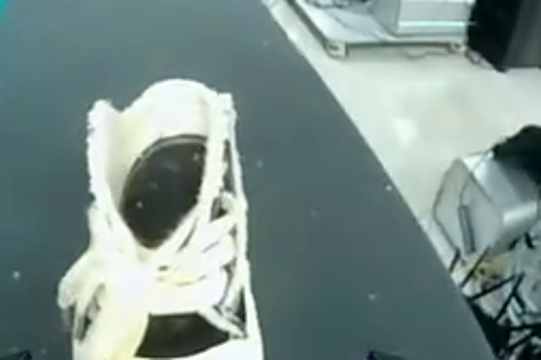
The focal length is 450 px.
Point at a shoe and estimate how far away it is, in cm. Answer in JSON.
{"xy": [162, 299], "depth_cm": 19.2}
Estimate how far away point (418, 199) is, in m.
1.282
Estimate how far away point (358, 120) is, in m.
1.542
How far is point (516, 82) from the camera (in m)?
1.752
